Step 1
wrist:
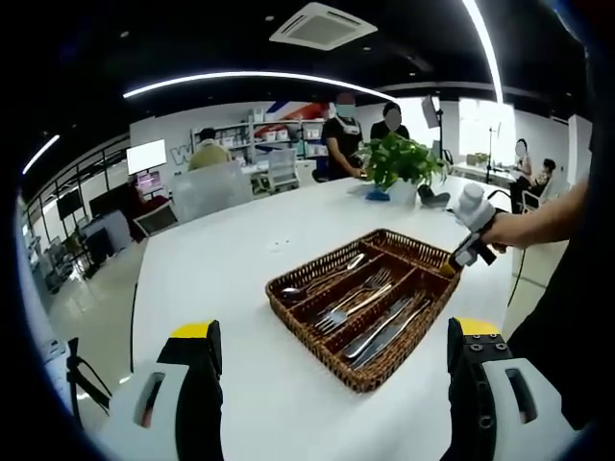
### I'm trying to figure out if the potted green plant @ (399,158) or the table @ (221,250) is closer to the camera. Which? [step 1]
the table

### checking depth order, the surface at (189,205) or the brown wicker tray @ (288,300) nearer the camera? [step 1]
the brown wicker tray @ (288,300)

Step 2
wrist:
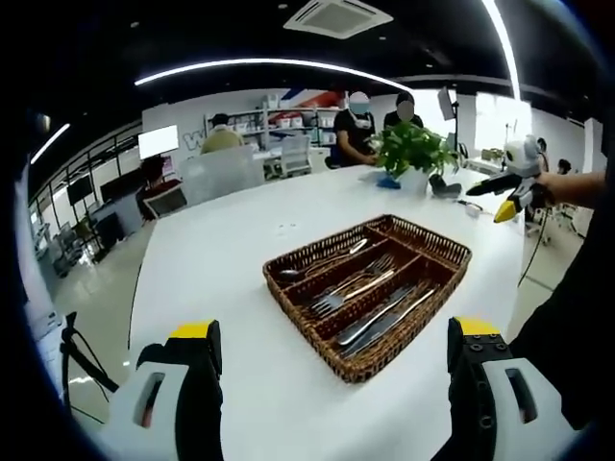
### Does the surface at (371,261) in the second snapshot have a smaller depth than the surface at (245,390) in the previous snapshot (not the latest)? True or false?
false

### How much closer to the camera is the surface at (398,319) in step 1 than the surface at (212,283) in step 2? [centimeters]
6 cm

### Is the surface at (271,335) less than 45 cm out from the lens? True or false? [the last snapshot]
true

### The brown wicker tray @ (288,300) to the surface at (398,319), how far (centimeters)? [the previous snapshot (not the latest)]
20 cm

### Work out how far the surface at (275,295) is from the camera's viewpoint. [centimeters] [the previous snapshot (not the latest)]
36 cm

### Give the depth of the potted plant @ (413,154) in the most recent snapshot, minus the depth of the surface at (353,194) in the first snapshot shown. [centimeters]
-37 cm

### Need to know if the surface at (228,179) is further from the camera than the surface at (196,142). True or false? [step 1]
false

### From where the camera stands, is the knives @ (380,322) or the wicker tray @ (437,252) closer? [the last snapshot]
the knives

